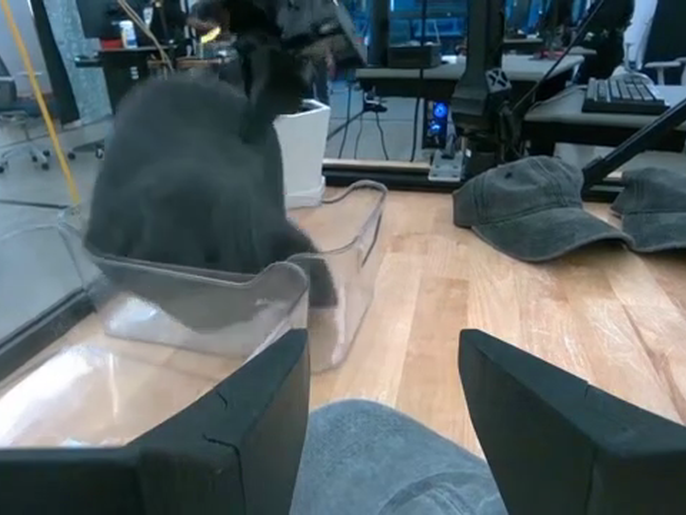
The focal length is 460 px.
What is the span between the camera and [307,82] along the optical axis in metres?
0.41

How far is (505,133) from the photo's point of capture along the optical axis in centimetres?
70.2

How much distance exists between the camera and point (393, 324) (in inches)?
16.67

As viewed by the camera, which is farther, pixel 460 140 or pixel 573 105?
pixel 573 105

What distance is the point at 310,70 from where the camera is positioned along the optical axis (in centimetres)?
41.0

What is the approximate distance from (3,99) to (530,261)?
4.64 metres

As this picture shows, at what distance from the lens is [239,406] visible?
68 millimetres

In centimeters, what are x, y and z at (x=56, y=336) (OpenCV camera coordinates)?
(-25.4, 7.0, 40.3)

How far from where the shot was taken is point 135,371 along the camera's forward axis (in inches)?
14.53

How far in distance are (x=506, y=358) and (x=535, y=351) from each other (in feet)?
1.07

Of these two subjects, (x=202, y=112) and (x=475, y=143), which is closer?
(x=202, y=112)

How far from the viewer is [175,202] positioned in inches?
13.35

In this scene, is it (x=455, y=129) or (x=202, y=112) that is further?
(x=455, y=129)

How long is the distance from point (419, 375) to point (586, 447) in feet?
1.01

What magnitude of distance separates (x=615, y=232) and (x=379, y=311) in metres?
0.29

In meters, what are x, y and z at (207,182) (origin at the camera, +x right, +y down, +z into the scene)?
(-0.101, -0.056, 0.345)

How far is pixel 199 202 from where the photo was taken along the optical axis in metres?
0.34
